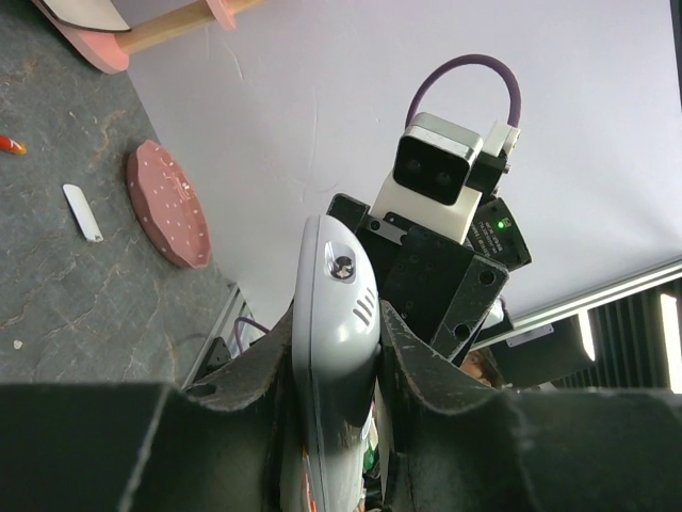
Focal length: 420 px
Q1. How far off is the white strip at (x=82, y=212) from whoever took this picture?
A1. Around 41.3 centimetres

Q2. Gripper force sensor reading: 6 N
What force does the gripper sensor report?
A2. 6 N

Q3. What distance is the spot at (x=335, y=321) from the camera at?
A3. Around 8.7 centimetres

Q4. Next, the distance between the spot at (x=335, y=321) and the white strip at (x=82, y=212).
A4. Around 42.2 centimetres

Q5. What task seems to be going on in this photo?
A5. A robot gripper seems to be handling an object above a grey tabletop.

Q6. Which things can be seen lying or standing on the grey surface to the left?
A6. Pink dotted dish, small white strip, orange-red tip, pink and wooden stand

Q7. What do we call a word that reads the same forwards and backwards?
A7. A palindrome

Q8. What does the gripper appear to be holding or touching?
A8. A glossy white and grey plastic object

